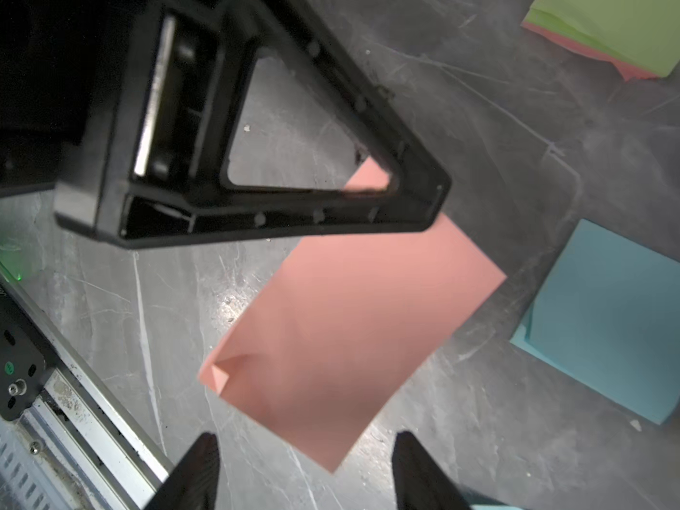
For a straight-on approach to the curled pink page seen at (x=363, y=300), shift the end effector 1.9 centimetres to the right and 3.7 centimetres up.
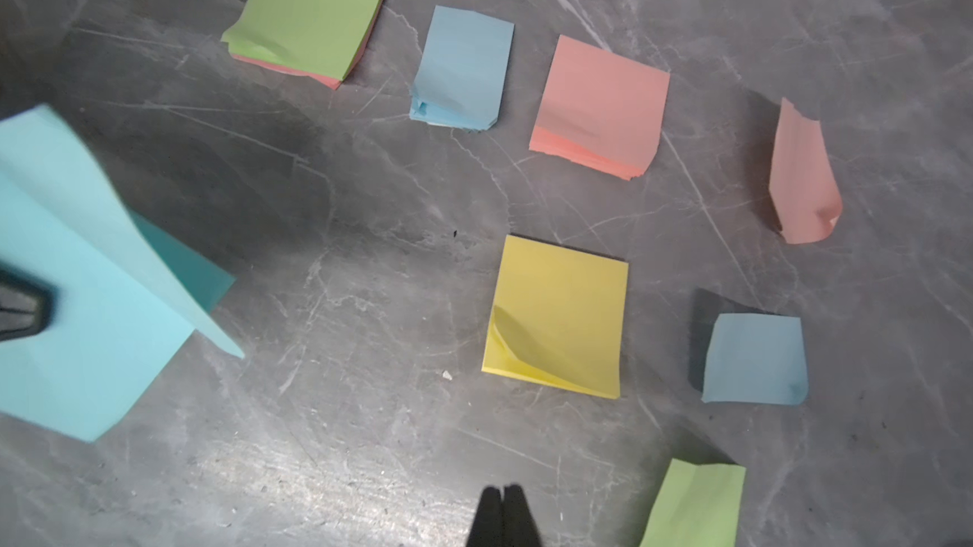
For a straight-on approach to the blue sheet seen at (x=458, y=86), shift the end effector 2.2 centimetres to the left and 9.0 centimetres up.
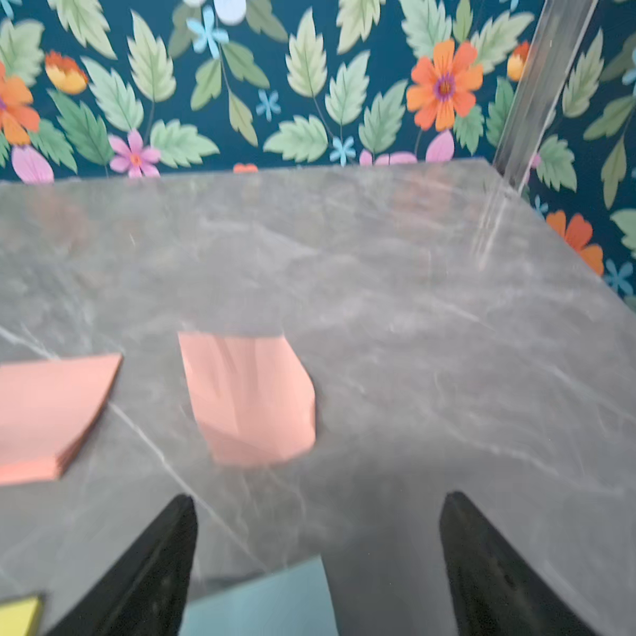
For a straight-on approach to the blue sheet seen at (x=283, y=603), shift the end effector 1.1 centimetres to the left and 7.8 centimetres down.
